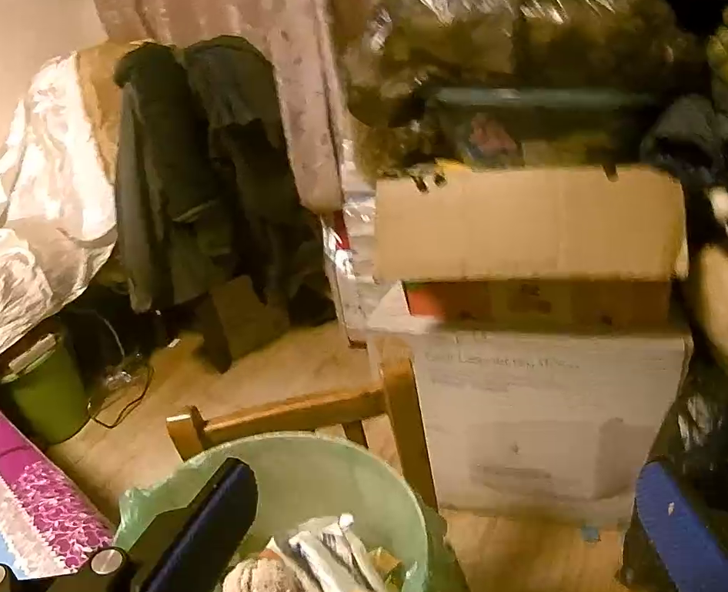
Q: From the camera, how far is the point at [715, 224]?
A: 45 cm.
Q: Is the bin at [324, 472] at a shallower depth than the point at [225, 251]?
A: Yes.
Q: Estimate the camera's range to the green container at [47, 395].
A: 124 cm.
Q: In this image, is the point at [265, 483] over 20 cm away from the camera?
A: Yes.
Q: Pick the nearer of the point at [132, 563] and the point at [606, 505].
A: The point at [132, 563].
